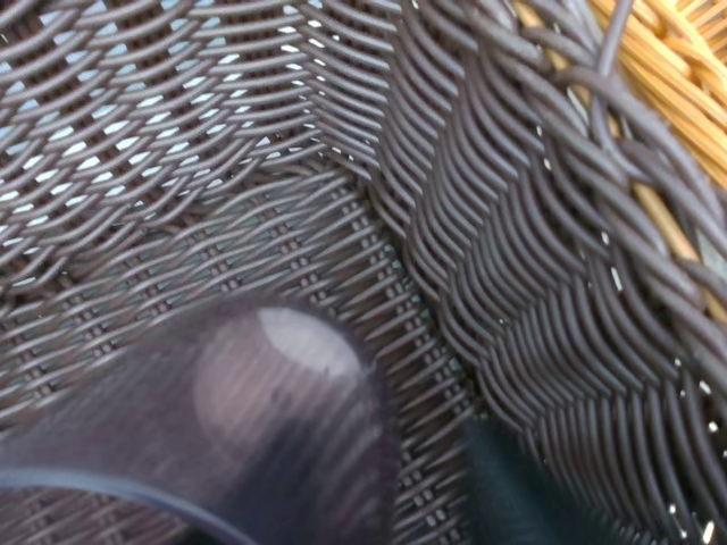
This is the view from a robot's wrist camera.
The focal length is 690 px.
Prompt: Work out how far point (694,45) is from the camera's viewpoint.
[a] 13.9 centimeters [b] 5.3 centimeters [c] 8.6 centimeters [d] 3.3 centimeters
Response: a

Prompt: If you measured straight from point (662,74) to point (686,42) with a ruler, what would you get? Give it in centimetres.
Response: 0.8 centimeters

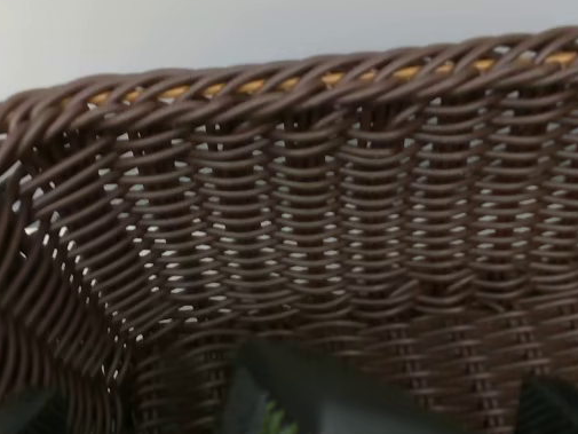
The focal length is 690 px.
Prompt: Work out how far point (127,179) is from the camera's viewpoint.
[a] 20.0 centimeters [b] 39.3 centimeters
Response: a

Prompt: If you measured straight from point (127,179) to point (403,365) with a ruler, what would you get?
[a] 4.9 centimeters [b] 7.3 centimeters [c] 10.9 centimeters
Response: c

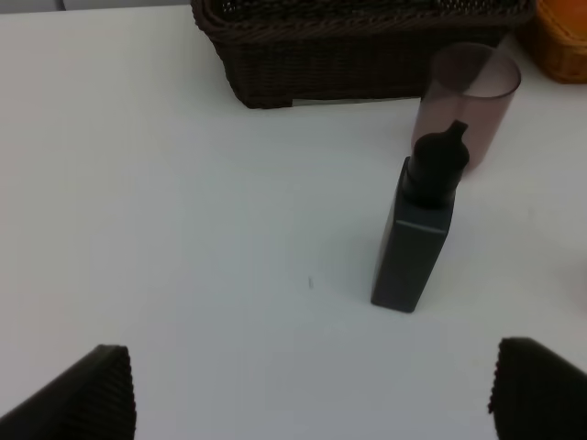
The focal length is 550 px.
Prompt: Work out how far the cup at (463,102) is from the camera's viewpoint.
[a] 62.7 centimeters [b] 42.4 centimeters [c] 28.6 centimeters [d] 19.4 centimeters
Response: b

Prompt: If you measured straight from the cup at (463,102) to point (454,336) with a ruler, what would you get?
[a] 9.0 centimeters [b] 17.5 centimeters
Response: b

